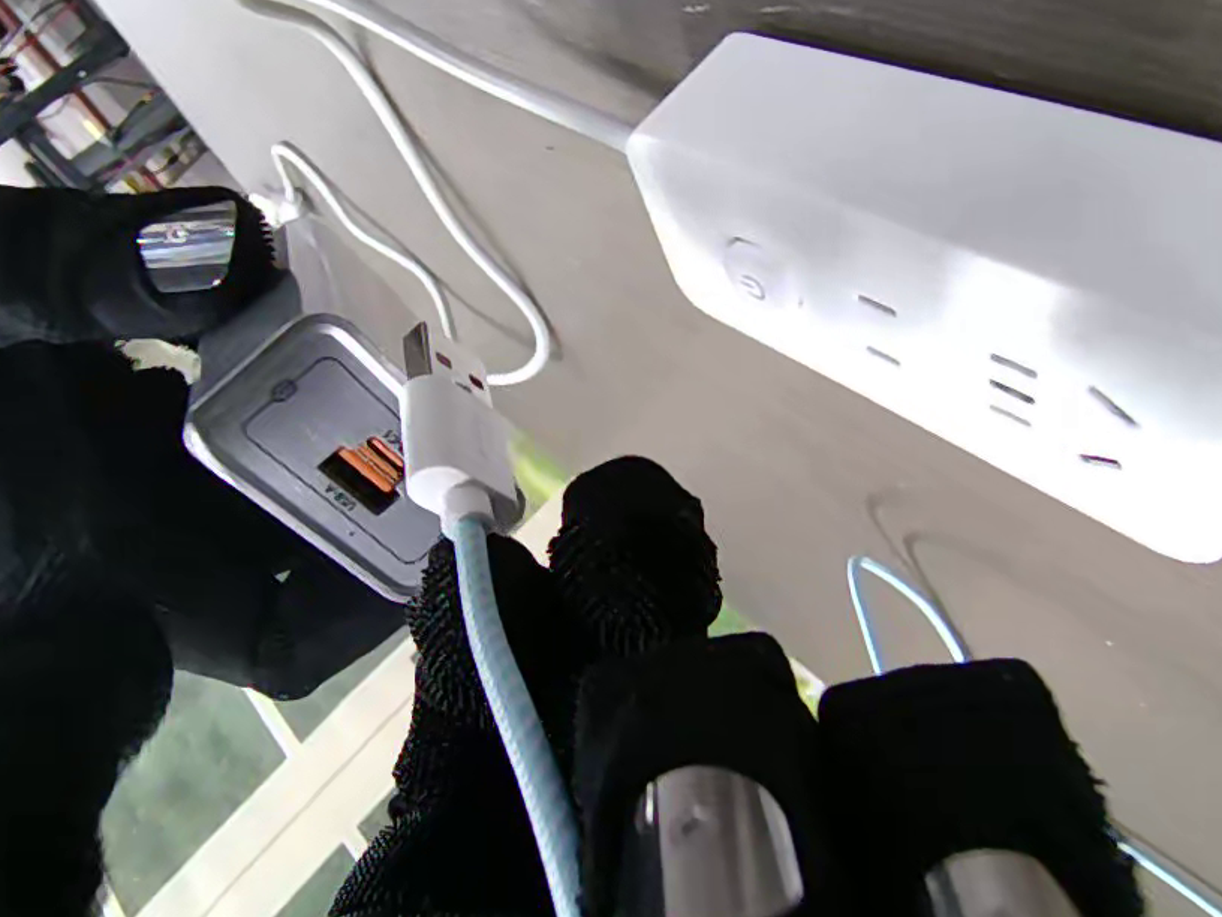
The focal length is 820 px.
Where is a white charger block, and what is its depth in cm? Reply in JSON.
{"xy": [1105, 288], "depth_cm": 9.4}
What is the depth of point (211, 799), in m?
0.637
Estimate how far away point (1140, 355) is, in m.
0.094
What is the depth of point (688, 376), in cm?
31.3
